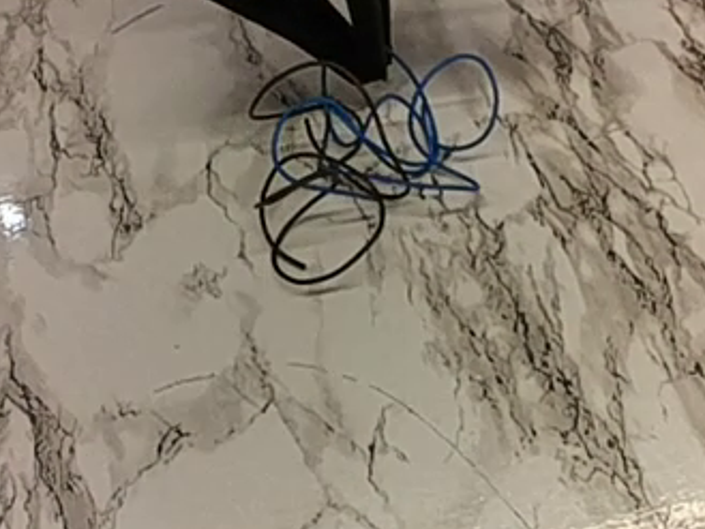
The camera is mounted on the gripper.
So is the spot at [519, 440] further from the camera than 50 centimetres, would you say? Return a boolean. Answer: False
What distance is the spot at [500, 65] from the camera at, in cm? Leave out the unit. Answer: 31
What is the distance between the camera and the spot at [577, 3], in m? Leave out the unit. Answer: 0.33
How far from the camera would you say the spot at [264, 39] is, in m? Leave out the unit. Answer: 0.32
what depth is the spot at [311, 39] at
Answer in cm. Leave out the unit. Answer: 28
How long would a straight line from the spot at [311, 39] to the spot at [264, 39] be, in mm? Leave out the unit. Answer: 57
